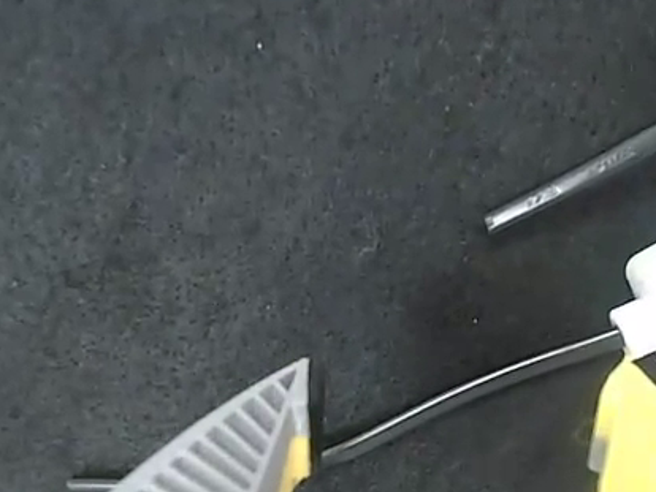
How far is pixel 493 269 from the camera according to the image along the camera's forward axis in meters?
0.157

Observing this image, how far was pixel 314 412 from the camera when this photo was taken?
4.73 inches

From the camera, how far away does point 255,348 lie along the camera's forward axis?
0.528 ft

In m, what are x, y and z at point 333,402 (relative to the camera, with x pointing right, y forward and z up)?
(0.001, 0.163, -0.036)

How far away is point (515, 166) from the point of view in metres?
0.153

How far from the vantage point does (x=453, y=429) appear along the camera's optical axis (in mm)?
164

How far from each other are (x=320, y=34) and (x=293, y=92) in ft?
0.042

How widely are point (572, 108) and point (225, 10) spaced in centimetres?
7.4

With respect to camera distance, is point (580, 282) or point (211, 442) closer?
point (211, 442)

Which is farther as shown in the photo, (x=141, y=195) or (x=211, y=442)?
(x=141, y=195)

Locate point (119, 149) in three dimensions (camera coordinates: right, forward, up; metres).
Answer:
(-0.044, 0.154, 0.020)

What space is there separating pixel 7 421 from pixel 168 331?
0.043m

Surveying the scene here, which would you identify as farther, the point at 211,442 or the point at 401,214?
the point at 401,214

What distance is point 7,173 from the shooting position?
15.5cm

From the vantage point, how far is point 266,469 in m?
0.101

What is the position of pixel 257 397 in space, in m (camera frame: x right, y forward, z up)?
(-0.011, 0.115, -0.024)

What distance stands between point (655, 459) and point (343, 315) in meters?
0.075

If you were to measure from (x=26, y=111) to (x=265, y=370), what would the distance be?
0.244 ft

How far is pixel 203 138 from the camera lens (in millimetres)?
153

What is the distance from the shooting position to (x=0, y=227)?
0.517ft
